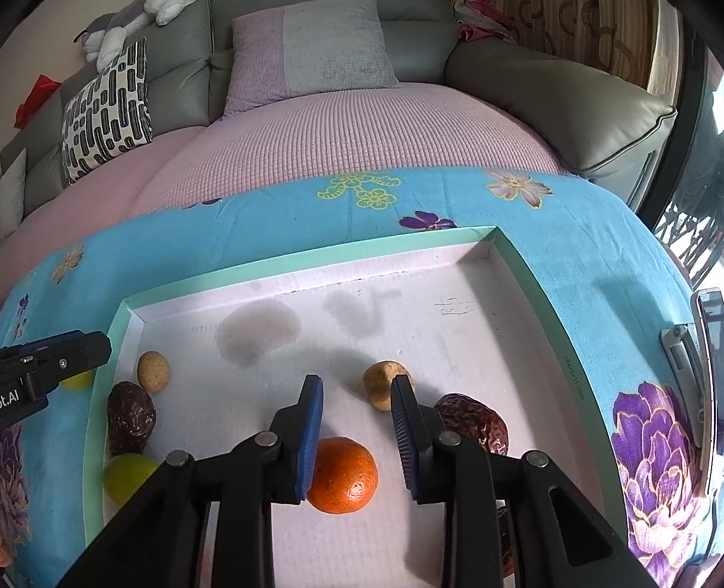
Input: Between the spot at pixel (x=321, y=213) and the spot at pixel (x=296, y=106), which is further from where the shot was taken?
Output: The spot at pixel (x=296, y=106).
Input: the spot at pixel (x=560, y=129) vs the spot at pixel (x=337, y=499), which is further away
Output: The spot at pixel (x=560, y=129).
Input: Please estimate how far the spot at pixel (x=321, y=213) lies from the spot at pixel (x=233, y=96).
Output: 54.1 cm.
Input: Please compute the straight-line distance between the spot at pixel (x=217, y=162) and the spot at pixel (x=337, y=499).
Output: 44.2 cm.
Input: depth of the spot at pixel (x=233, y=96)
Output: 52.4 cm.
